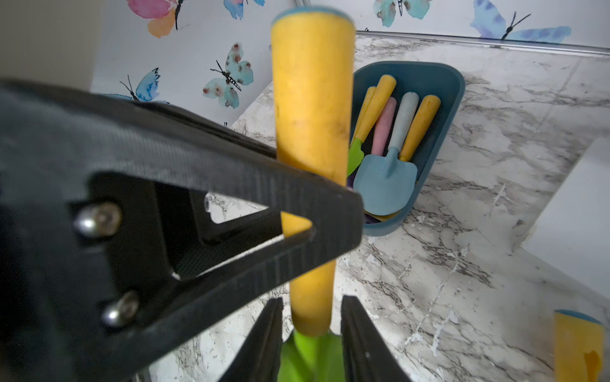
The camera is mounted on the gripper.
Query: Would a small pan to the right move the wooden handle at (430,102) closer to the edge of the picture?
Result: no
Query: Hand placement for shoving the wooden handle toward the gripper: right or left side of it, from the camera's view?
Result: right
